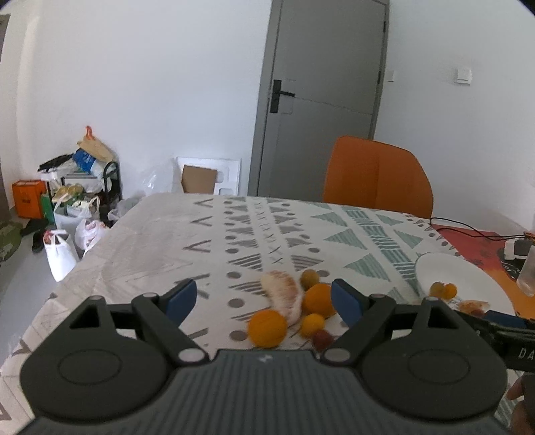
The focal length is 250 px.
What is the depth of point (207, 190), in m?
1.720
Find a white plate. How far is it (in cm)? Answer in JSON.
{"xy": [433, 266], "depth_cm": 34.3}
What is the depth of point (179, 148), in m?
1.637
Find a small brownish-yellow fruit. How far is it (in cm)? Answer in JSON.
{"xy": [313, 322], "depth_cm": 24.2}
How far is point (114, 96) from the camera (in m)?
1.390
